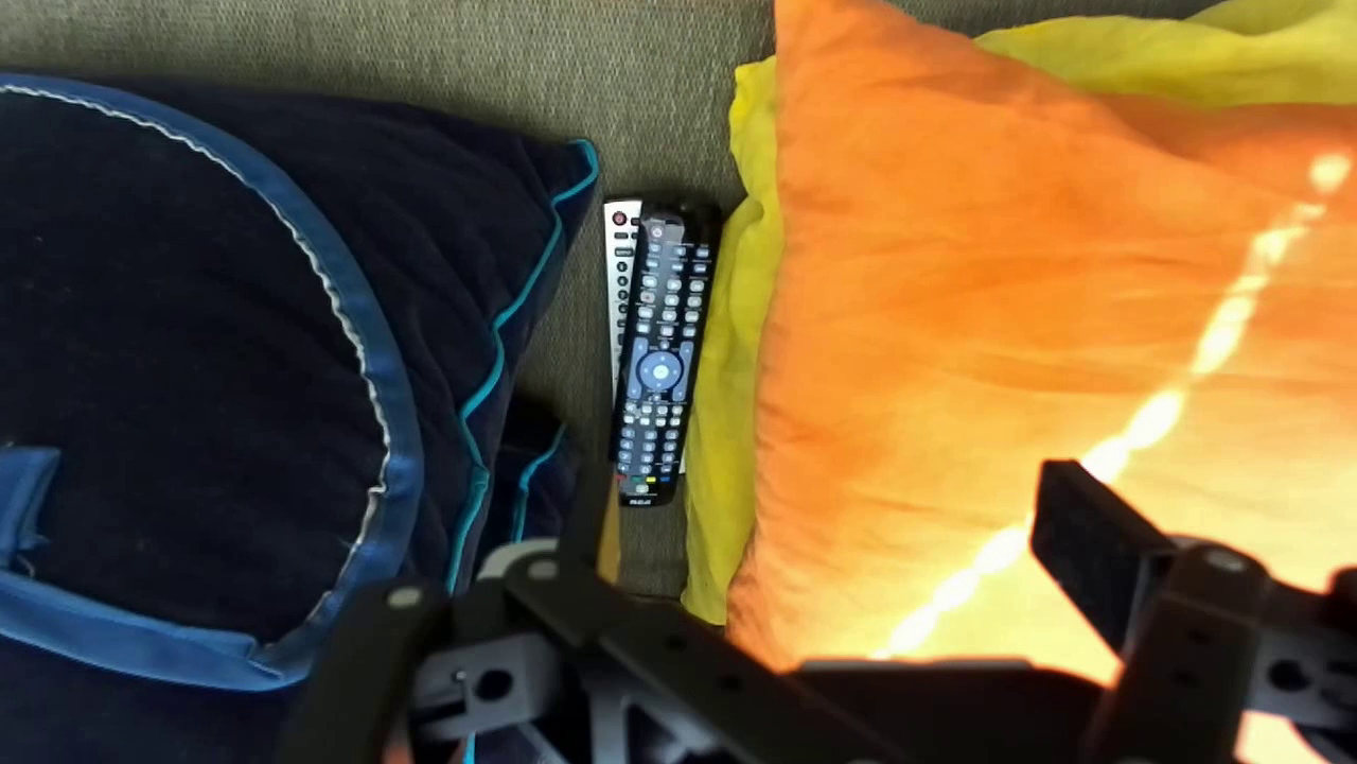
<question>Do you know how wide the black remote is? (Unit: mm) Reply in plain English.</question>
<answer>The estimated width of the black remote is 47 mm.</answer>
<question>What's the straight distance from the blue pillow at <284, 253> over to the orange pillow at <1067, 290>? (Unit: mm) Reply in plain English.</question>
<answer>The Euclidean distance from the blue pillow at <284, 253> to the orange pillow at <1067, 290> measures 287 mm.</answer>
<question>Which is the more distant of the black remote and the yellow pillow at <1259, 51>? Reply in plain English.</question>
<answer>Of the black remote and the yellow pillow at <1259, 51>, the more remote from the camera is the black remote.</answer>
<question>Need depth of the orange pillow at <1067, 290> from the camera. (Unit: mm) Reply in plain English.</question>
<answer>The picture puts the orange pillow at <1067, 290> at a depth of 279 mm.</answer>
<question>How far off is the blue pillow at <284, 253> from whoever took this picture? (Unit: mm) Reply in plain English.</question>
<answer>From the lens, the blue pillow at <284, 253> is about 290 mm away.</answer>
